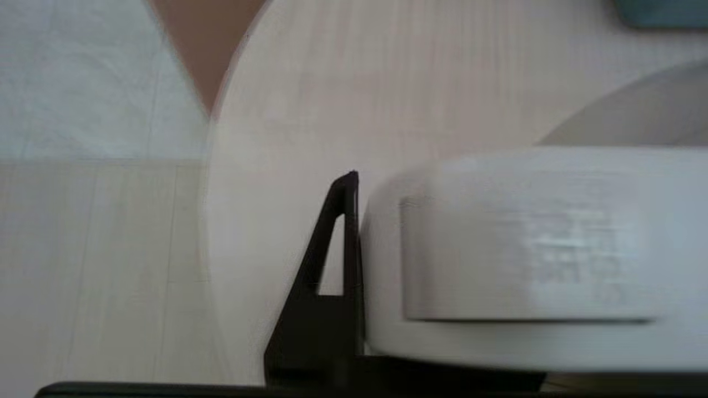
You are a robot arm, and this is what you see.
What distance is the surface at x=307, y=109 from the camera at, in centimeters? I'd estimate 24.2 cm.
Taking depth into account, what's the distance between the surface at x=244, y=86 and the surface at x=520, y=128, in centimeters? Straight line: 19.8 cm.
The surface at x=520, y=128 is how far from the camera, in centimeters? 26.5 cm.
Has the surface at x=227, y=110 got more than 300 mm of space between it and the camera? no
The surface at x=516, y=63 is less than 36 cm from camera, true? yes
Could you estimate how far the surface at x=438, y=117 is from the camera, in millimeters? Somewhere near 256 mm.
